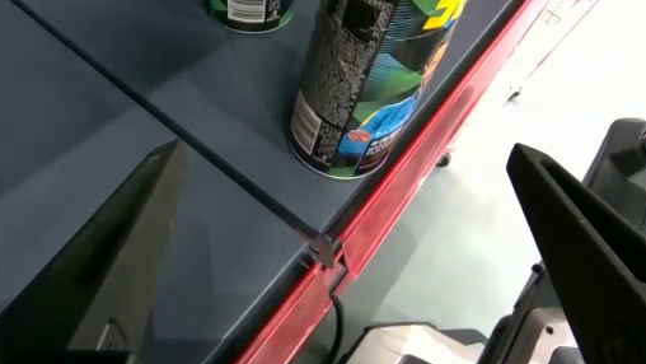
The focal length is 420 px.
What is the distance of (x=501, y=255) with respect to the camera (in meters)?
1.326

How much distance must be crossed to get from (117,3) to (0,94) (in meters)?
0.101

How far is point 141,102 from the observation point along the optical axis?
0.839 feet

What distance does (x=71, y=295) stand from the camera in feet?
0.243

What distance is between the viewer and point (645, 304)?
0.253 ft

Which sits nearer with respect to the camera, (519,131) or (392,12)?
(392,12)

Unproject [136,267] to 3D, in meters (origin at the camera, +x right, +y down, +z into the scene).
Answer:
(-0.041, 0.019, 0.091)

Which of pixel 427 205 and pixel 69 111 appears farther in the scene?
pixel 427 205

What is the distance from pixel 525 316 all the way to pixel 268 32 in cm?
36.0

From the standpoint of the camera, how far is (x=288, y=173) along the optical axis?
247 mm

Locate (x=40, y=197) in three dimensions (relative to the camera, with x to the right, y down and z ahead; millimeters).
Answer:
(-146, 8, 213)

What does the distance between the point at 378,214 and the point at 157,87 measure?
161mm

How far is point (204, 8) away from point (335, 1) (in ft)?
0.570

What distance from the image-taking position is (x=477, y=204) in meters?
1.421

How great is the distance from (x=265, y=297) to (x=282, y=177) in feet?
0.229

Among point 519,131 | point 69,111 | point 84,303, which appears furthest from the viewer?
point 519,131

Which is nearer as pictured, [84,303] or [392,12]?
[84,303]

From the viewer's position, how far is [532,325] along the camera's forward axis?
0.408 m

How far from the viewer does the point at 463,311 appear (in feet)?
3.932

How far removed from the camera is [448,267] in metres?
1.272

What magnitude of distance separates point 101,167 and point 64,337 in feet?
0.600

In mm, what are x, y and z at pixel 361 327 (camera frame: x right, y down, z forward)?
(103, 389, 1126)

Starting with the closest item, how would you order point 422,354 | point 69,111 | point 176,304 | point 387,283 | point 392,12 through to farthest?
point 392,12 → point 176,304 → point 69,111 → point 422,354 → point 387,283
